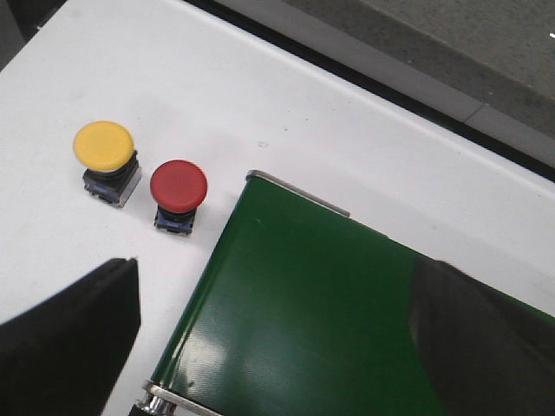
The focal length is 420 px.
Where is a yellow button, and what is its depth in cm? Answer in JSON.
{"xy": [102, 145], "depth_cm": 29.0}
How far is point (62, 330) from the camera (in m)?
0.073
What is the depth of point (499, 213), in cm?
43.0
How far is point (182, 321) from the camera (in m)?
0.267
